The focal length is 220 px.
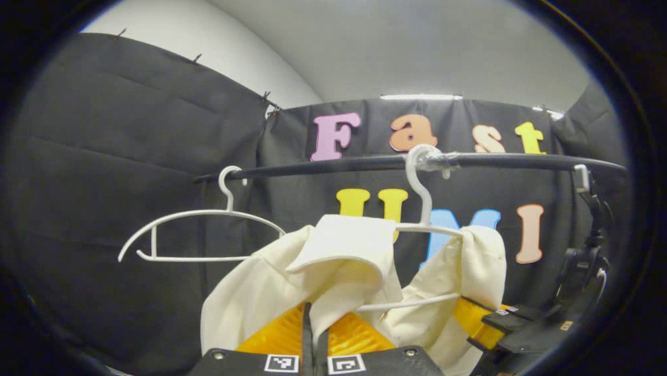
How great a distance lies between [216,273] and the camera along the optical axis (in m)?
0.915

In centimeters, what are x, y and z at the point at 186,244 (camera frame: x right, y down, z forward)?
(-71.2, 30.9, 81.0)

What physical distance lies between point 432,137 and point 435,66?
6.276 feet

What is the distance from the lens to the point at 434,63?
1909 mm

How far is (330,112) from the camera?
1.233 metres

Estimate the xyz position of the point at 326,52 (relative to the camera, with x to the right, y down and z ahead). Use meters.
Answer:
(-0.037, -1.822, 2.017)

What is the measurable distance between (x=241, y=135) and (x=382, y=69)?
6.783ft

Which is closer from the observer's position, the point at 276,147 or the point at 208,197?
the point at 208,197

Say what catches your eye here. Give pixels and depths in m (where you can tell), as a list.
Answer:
- cream garment (261, 286): 0.150 m
- black rail (353, 166): 0.264 m
- white hanger (420, 187)

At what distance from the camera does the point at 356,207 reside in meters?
0.962

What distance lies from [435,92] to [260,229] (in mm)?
2864

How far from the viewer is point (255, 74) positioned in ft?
5.271

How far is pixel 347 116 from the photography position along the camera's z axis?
1164mm

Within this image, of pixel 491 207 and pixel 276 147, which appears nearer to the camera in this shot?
pixel 491 207

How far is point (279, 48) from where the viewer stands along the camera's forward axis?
6.234 feet

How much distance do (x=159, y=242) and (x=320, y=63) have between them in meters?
2.655

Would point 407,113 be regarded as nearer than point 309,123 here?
Yes

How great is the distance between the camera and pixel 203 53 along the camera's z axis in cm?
101.8
